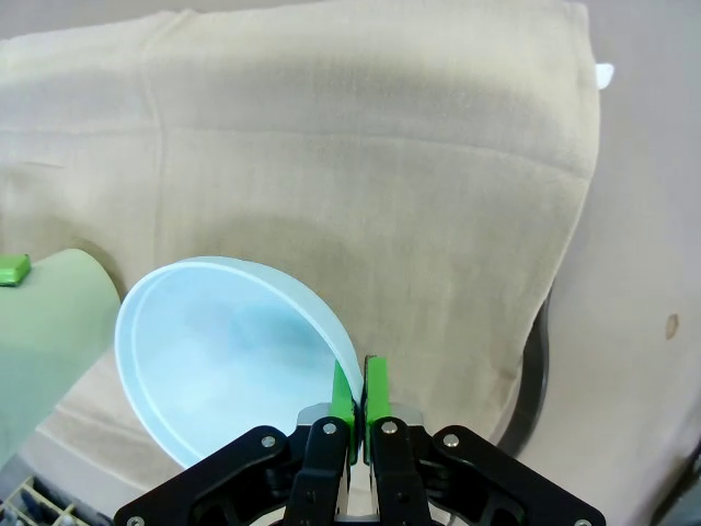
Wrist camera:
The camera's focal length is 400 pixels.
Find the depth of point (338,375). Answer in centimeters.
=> 13.2
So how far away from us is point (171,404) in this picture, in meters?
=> 0.168
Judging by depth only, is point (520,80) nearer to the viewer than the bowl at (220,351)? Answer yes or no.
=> yes
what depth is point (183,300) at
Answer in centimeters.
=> 15.6
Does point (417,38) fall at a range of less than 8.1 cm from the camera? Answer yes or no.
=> no
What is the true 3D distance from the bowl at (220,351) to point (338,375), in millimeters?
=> 66
